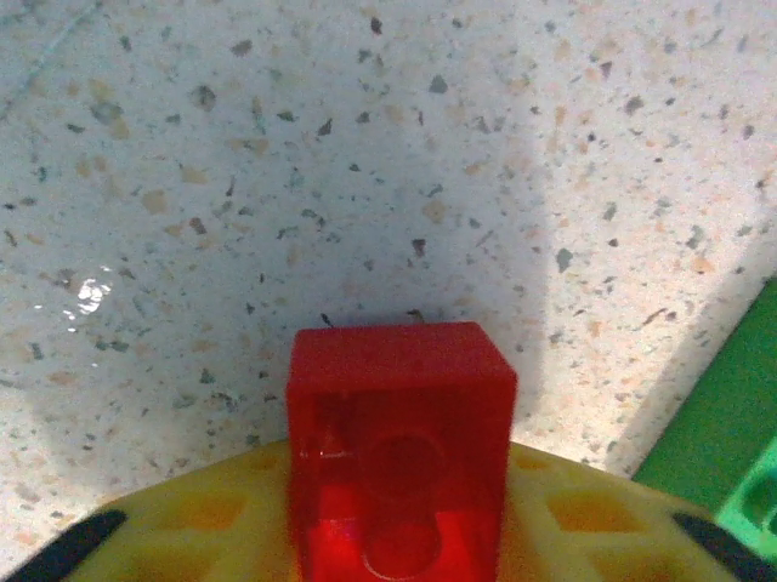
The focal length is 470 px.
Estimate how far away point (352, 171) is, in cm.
7.7
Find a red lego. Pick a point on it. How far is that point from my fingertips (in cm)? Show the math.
Where the fingertips would meet: pixel (394, 463), depth ~ 9.3 cm
Red lego: pixel (401, 409), depth ~ 6.6 cm
Ahead = object depth - fingertip depth = 6.6 - 9.3 = -2.7 cm
Right of the fingertips ~ 0.1 cm
Down from the fingertips ~ -1.8 cm
Straight-line distance = sqrt(ahead**2 + right**2 + down**2) = sqrt((-2.7)**2 + 0.1**2 + (-1.8)**2) = 3.2 cm
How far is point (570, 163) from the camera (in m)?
0.082
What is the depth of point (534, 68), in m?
0.076
